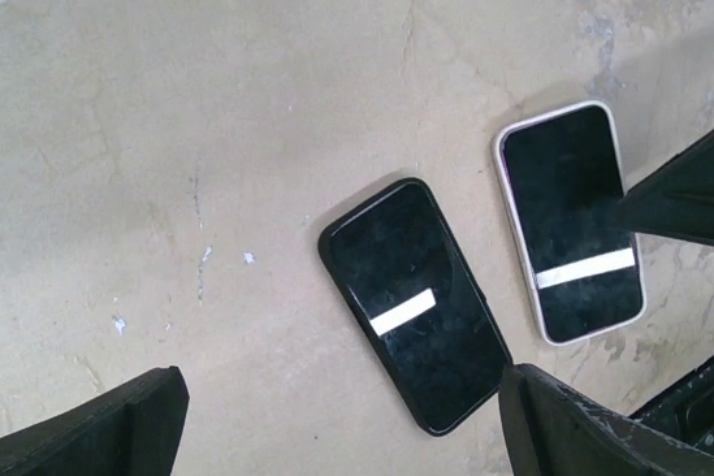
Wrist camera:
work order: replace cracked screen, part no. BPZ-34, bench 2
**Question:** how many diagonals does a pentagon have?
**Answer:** a pentagon has five diagonals.

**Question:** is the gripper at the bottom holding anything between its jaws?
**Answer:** no, the jaws look open with nothing gripped between them.

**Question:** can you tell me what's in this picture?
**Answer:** two phone-like slabs with dark, shiny faces lie on a worn beige surface, with black gripper parts poking in at the edges.

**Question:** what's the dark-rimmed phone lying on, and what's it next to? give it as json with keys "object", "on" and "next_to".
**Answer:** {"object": "dark-rimmed phone", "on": "worn beige surface", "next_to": "pale-rimmed phone"}

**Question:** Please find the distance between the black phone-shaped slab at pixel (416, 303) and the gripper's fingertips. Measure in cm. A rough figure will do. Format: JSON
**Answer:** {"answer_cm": 18}

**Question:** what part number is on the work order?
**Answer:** it's BPZ-34

